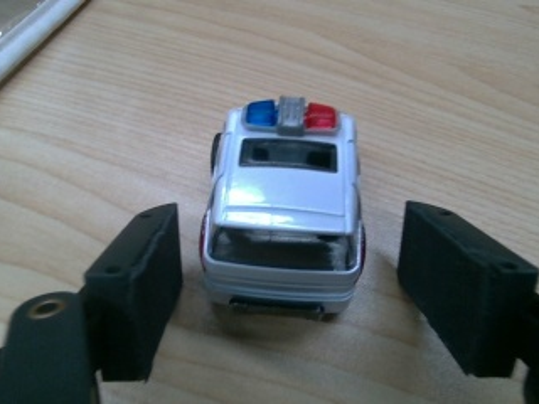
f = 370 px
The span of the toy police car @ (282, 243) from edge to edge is 3.2 cm.
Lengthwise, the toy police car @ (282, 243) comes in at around 5.1 cm.
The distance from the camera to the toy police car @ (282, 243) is 8.2 cm.
